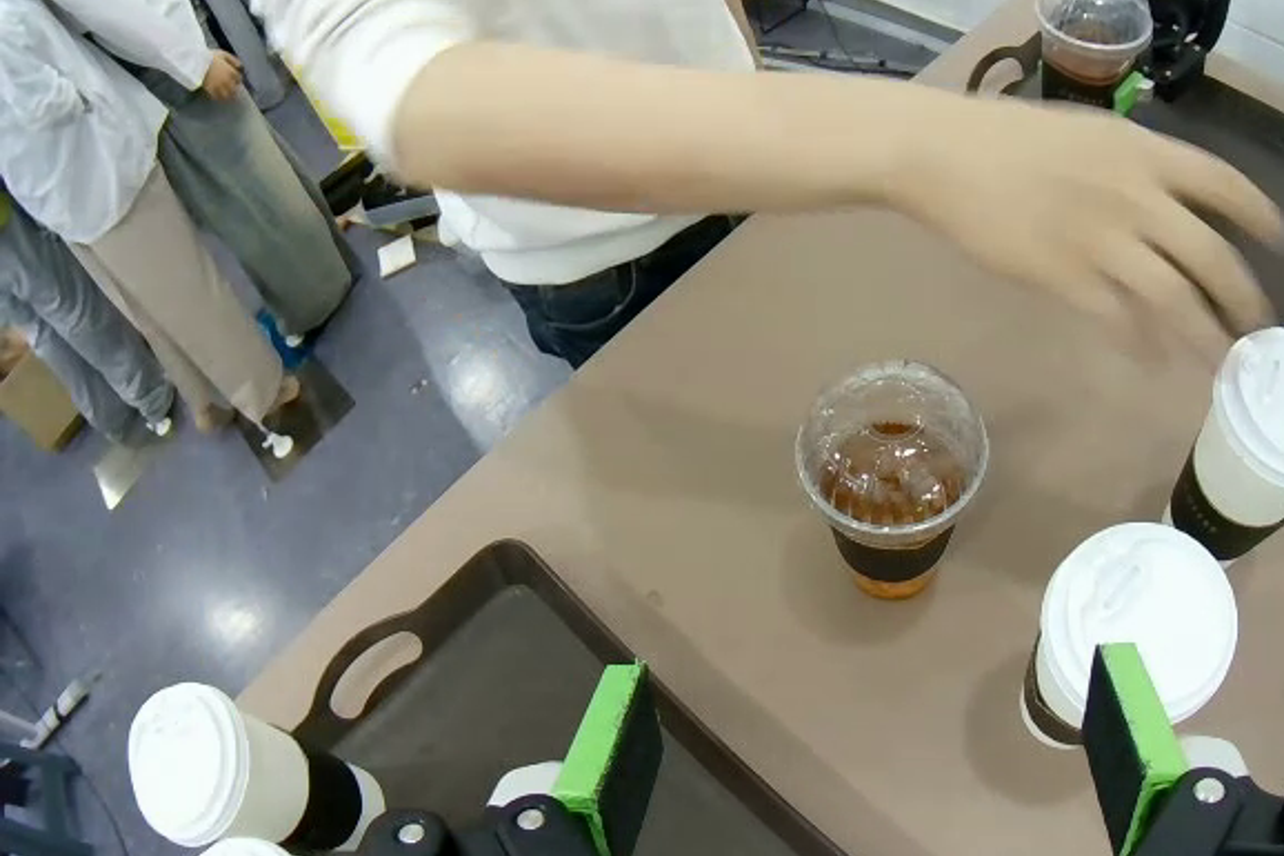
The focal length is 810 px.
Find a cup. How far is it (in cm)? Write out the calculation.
Position in the image: (891, 443)
Opposite edges: (824, 517), (983, 428)
Apparent size = sqrt((983 - 824)^2 + (517 - 428)^2) = 182 px
True size: about 8.5 cm
Distance = focal length * true size / apparent size = 810 * 8.5 / 182 = 37.8 cm
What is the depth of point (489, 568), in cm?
53.5
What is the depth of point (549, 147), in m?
0.348
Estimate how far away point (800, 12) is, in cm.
244.0
